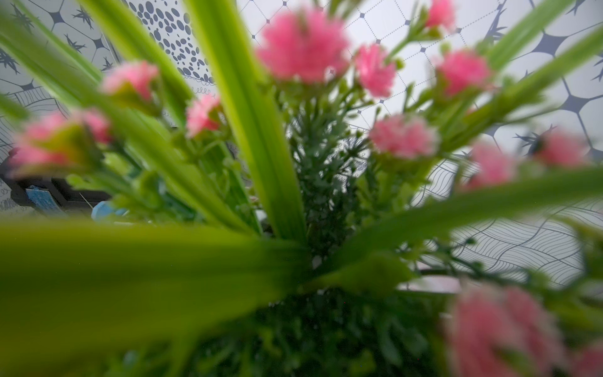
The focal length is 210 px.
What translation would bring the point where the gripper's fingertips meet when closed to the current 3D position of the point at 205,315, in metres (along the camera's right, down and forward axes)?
(-0.022, -0.023, -0.047)

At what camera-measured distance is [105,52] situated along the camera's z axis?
564mm

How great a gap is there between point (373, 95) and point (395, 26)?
0.346 metres

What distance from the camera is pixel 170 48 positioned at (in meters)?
0.524

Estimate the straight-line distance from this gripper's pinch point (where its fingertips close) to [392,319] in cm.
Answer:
4.6

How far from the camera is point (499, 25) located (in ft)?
0.907

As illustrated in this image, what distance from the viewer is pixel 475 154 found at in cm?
5.7

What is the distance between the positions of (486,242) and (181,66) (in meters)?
0.816

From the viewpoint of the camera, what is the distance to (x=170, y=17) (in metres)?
0.476

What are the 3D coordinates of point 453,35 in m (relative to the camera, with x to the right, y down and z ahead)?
(0.222, -0.198, 0.300)

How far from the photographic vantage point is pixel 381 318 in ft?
0.207

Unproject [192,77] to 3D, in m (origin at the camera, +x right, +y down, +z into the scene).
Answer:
(-0.273, -0.259, 0.545)

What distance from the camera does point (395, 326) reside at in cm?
6.1

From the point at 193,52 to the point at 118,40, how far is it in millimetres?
529

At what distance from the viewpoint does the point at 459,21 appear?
11.38 inches

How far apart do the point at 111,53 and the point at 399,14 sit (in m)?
0.718

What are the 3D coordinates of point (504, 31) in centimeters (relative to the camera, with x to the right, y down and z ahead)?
(27.2, -18.9, 27.8)

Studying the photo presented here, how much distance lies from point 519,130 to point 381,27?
0.861 feet

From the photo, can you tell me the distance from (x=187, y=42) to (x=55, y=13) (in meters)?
0.282

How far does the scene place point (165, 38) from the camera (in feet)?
1.686

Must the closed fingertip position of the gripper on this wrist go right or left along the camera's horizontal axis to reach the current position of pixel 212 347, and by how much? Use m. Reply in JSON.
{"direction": "left", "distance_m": 0.025}
